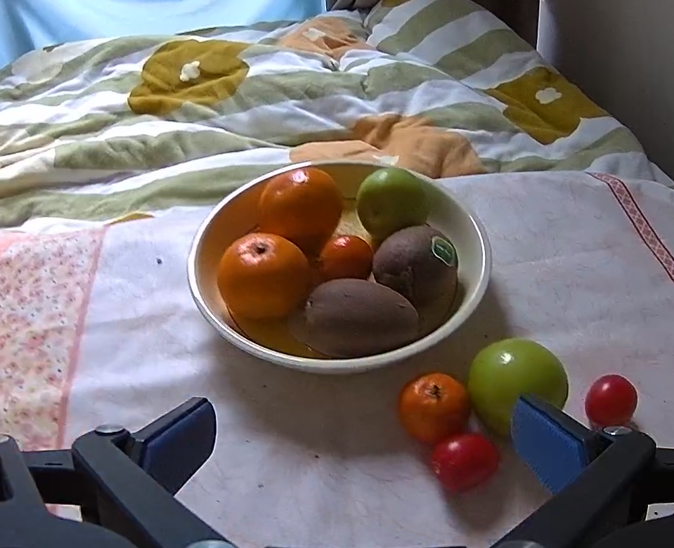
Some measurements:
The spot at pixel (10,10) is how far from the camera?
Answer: 1230 mm
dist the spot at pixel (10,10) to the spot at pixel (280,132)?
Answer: 1151 mm
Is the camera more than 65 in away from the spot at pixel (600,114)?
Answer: No
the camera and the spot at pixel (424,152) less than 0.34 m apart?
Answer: No
